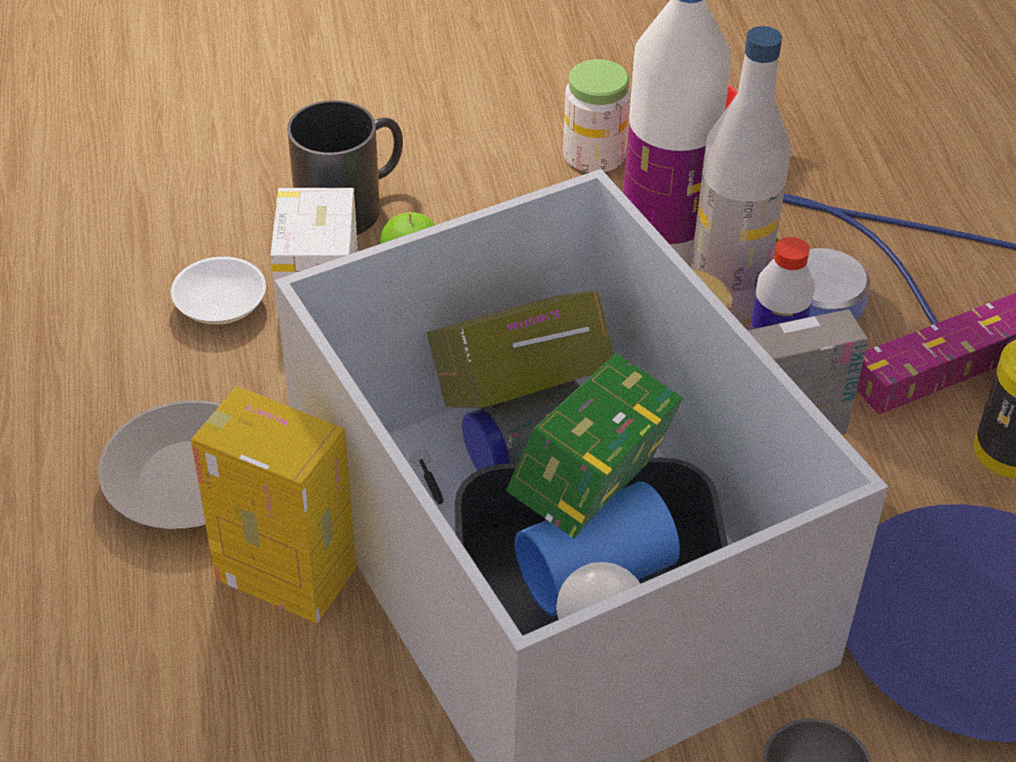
Q: If you measured from the camera, would the surface at (866, 639) or the bowl at (218, 289) be closer?
[A] the surface at (866, 639)
[B] the bowl at (218, 289)
A: A
Q: In this picture, how far from the camera is the mug at (345, 167)?
[A] 0.99 m
[B] 1.66 m
A: B
Q: Which object has the greater depth, the surface at (282, 136) or the surface at (151, 695)?
[A] the surface at (282, 136)
[B] the surface at (151, 695)
A: A
Q: What depth would a depth sensor at the camera report for the plug at (432, 483)?
[A] 2.19 m
[B] 1.01 m
[C] 1.49 m
[D] 3.24 m
A: C
Q: What's the depth of the surface at (840, 383) in this frame?
[A] 1.41 m
[B] 2.64 m
A: A
